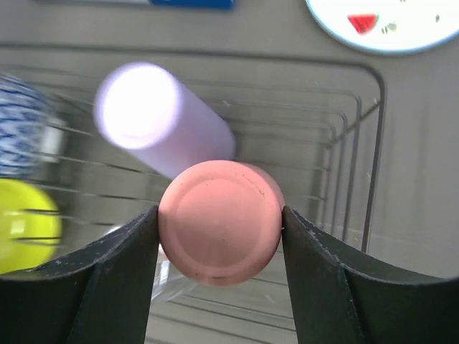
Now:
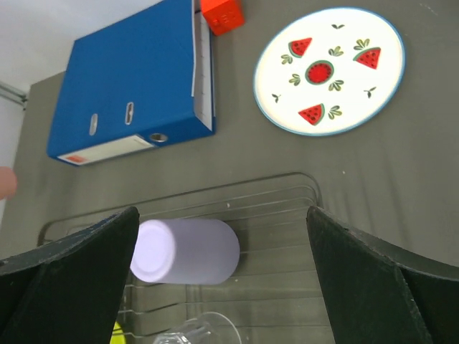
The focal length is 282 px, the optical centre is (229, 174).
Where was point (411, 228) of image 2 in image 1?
[425, 180]
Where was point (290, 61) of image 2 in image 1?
out of view
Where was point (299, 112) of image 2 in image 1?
[348, 16]
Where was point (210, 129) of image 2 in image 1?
[232, 1]
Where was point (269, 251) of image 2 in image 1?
[262, 165]
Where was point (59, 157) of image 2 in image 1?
out of view
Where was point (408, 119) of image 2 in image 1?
out of view
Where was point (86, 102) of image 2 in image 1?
out of view
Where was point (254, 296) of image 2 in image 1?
hidden
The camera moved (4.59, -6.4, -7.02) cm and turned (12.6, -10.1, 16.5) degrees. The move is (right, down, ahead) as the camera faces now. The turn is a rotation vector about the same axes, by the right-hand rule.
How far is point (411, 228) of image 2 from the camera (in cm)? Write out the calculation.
Same point in image 1: (425, 180)
Lens distortion: small
Without the rotation = (425, 180) rotated by (-12.6, 10.1, -16.5) degrees = (513, 174)
Parallax in x = 513 - 411 = 102 px
Pixels from centre = 513 - 229 = 284 px
Depth = (focal length * move right - pixels from centre * move ahead) / parallax = (282 * 4.59 - 284 * (-7.02)) / 102 = (1294.38 - (-1993.68)) / 102 = 3288.06 / 102 = 32.2 cm
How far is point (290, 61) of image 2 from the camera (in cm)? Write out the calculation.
Same point in image 1: out of view, so can't triangulate
Depth by eye ≈ 43.7 cm
